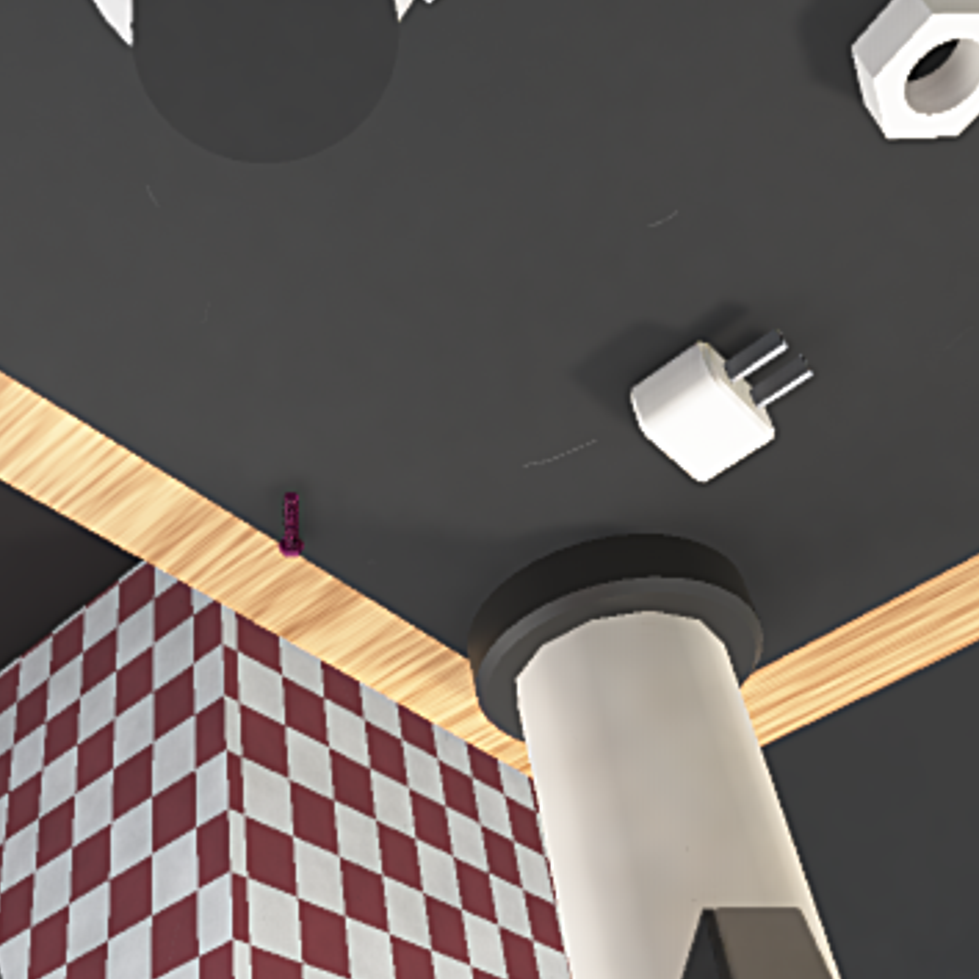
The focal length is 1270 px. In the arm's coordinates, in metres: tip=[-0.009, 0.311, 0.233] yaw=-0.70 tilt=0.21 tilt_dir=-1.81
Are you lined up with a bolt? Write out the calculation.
Bolt: pixel (291, 526)
Going straight down, the gripper lands at: (254, 8)
Offset right in the image ≈ 0.004 m
Offset up in the image ≈ -0.142 m
Image right, in the arm's axes = (cos(yaw), sin(yaw)) = (cos(-0.70), sin(-0.70)) = (0.765, -0.644)
Image up, in the arm's axes = (-sin(yaw), cos(yaw)) = (0.644, 0.765)
Move = offset right * image right + offset up * image up = 0.004 * (0.765, -0.644) + (-0.142) * (0.644, 0.765) = (-0.088, -0.111) m
Goal = tip + move = (-0.009, 0.311) + (-0.088, -0.111) = (-0.097, 0.200) m
Length of the move = sqrt((-0.088)^2 + (-0.111)^2) = 0.142 m
Lined up (within 0.02 m)? 0.142 >= 0.02, so no
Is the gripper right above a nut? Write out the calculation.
Nut: pixel (947, 84)
Going straight down, the gripper lands at: (254, 8)
Offset right in the image ≈ 0.143 m
Offset up in the image ≈ -0.018 m
Image right, in the arm's axes = (cos(yaw), sin(yaw)) = (cos(-0.70), sin(-0.70)) = (0.765, -0.644)
Image up, in the arm's axes = (-sin(yaw), cos(yaw)) = (0.644, 0.765)
Move = offset right * image right + offset up * image up = 0.143 * (0.765, -0.644) + (-0.018) * (0.644, 0.765) = (0.098, -0.106) m
Goal = tip + move = (-0.009, 0.311) + (0.098, -0.106) = (0.089, 0.205) m
Length of the move = sqrt(0.098^2 + (-0.106)^2) = 0.144 m
Lined up (within 0.02 m)? 0.144 >= 0.02, so no
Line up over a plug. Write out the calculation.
Plug: pixel (712, 405)
Going straight down, the gripper lands at: (254, 8)
Offset right in the image ≈ 0.107 m
Offset up in the image ≈ -0.093 m
Image right, in the arm's axes = (cos(yaw), sin(yaw)) = (cos(-0.70), sin(-0.70)) = (0.765, -0.644)
Image up, in the arm's axes = (-sin(yaw), cos(yaw)) = (0.644, 0.765)
Move = offset right * image right + offset up * image up = 0.107 * (0.765, -0.644) + (-0.093) * (0.644, 0.765) = (0.022, -0.140) m
Goal = tip + move = (-0.009, 0.311) + (0.022, -0.140) = (0.013, 0.171) m
Length of the move = sqrt(0.022^2 + (-0.140)^2) = 0.142 m
Lined up to begin with (within 0.02 m)? 0.142 >= 0.02, so no
